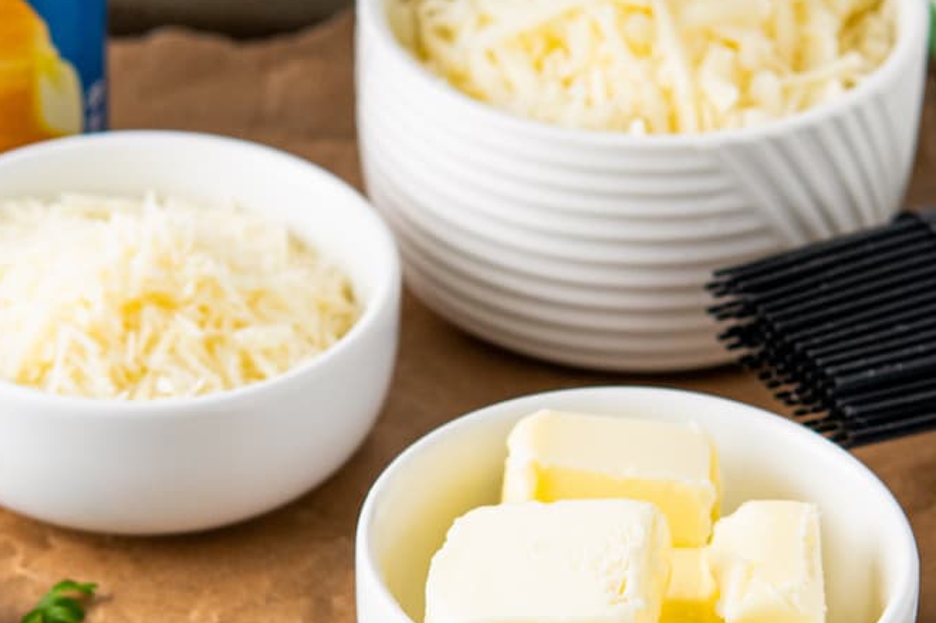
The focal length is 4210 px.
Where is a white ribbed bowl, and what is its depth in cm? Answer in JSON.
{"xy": [614, 196], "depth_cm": 75.7}
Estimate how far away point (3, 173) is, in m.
0.774
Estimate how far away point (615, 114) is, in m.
0.763
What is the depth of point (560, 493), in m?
0.690
